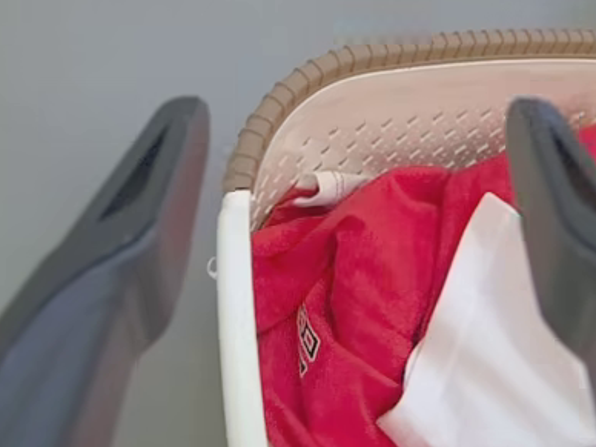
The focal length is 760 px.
closer one (pixel (x=515, y=404), pixel (x=57, y=137)) ... Pixel (x=515, y=404)
pixel (x=498, y=3) vs pixel (x=183, y=407) nearer ... Pixel (x=183, y=407)
pixel (x=39, y=395) ↔ pixel (x=57, y=137) distance ... 32.2 cm
pixel (x=363, y=172) depth from viewpoint ... 33.4 cm
pixel (x=539, y=440) camera range ... 31.1 cm
pixel (x=39, y=395) distance to camera ... 7.1 cm
pixel (x=363, y=172) to pixel (x=539, y=440) dist ... 12.9 cm
